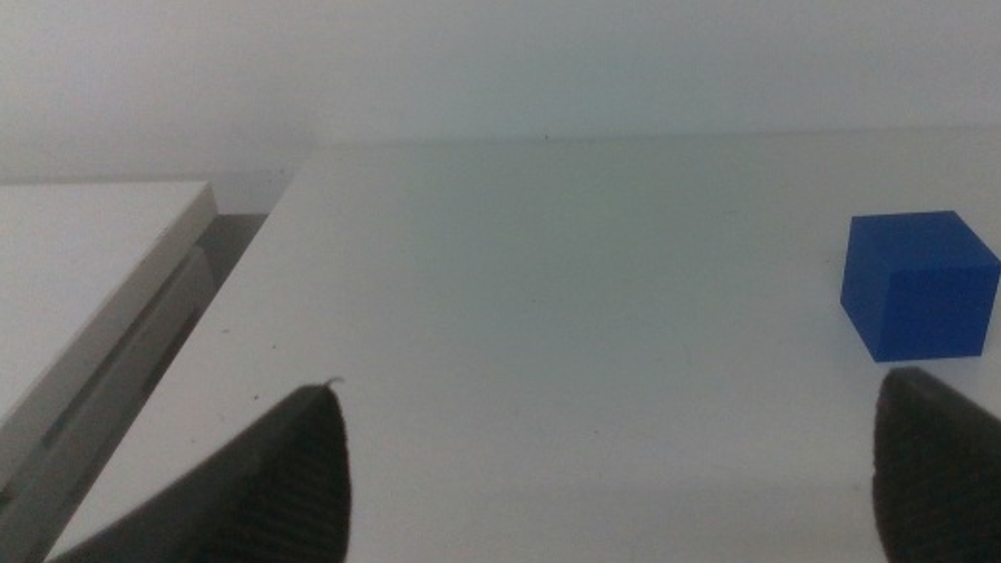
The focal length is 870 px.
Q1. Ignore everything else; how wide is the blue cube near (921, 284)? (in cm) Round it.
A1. 7 cm.

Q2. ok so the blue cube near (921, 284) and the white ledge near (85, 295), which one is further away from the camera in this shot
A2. The white ledge.

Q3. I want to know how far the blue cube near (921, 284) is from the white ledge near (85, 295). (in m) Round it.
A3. 0.42 m.

